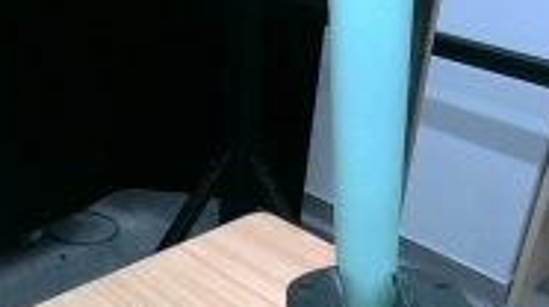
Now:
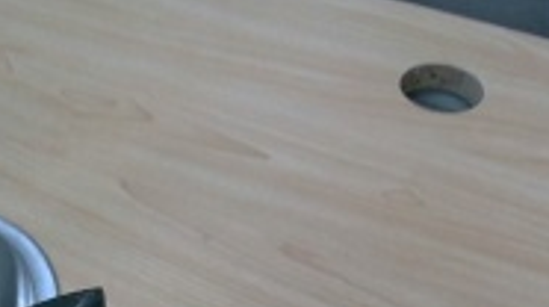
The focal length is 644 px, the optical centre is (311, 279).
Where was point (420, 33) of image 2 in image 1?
out of view
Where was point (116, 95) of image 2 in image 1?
out of view
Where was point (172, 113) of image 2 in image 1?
out of view
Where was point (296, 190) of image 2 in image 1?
out of view
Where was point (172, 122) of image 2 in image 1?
out of view
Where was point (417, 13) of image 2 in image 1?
out of view
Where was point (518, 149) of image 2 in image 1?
out of view
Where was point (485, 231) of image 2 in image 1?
out of view
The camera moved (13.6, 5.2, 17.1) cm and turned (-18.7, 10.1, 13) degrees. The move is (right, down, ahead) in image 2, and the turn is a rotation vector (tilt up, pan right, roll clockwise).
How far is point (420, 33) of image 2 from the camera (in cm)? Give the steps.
Same point in image 1: out of view, so can't triangulate
Depth by eye ≈ 41.8 cm
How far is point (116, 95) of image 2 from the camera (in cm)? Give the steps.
Same point in image 1: out of view, so can't triangulate
Depth by eye ≈ 36.6 cm
